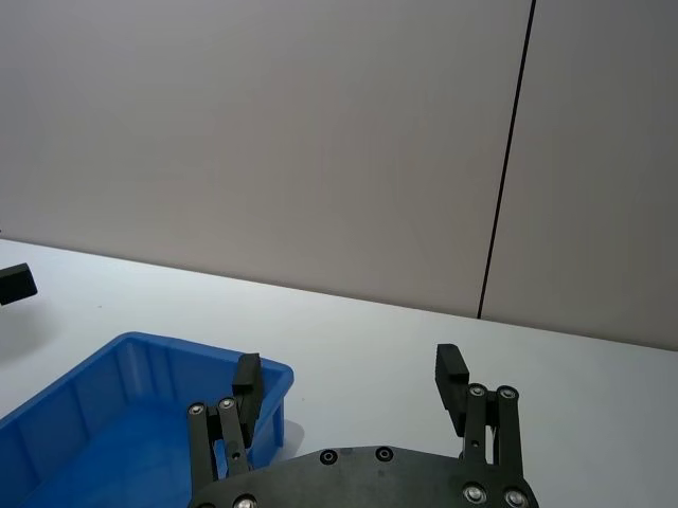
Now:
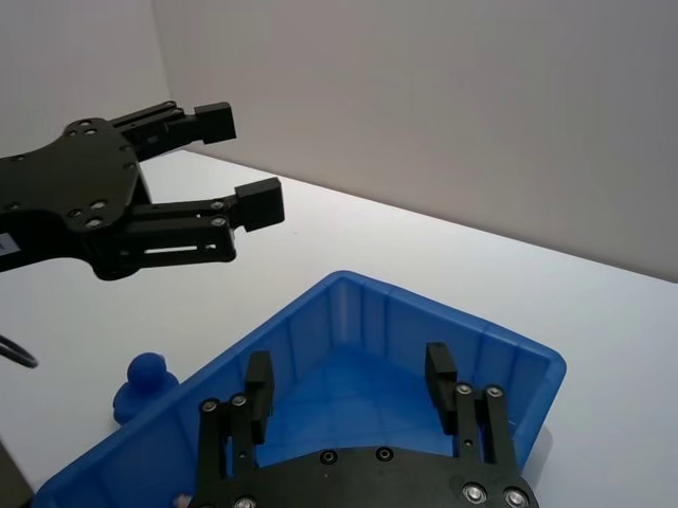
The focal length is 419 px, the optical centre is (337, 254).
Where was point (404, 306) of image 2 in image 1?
[180, 353]
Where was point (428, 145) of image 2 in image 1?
[221, 218]
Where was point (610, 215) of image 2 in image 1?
[359, 262]
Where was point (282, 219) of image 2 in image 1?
[34, 292]
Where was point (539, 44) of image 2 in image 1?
[287, 142]
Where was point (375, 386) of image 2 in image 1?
[165, 427]
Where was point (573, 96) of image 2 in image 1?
[316, 178]
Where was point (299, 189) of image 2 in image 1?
[108, 265]
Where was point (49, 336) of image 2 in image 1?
out of view
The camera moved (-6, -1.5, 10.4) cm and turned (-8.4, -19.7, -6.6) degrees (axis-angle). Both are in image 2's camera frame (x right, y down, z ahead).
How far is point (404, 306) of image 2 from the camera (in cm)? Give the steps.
Same point in image 1: (180, 353)
Lens distortion: small
Corrected for the turn = (180, 353) rotated by (8.4, 19.7, 6.6) degrees = (326, 276)
Shift in x = 326 - 404 = -78 px
Pixels from centre = 326 - 337 = -11 px
Depth = (focal length · move right - pixels from centre · move ahead) / shift = (419 · (-6) - (-11) · 10.4) / (-78) = (-2514 - (-114.4)) / (-78) = -2399.6 / (-78) = 30.8 cm
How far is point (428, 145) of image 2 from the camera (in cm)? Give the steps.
Same point in image 1: (221, 218)
Lens distortion: small
Corrected for the turn = (221, 218) rotated by (8.4, 19.7, 6.6) degrees = (375, 152)
Shift in x = 375 - 428 = -53 px
Pixels from centre = 375 - 337 = 38 px
Depth = (focal length · move right - pixels from centre · move ahead) / shift = (419 · (-6) - 38 · 10.4) / (-53) = (-2514 - 395.2) / (-53) = -2909.2 / (-53) = 54.9 cm
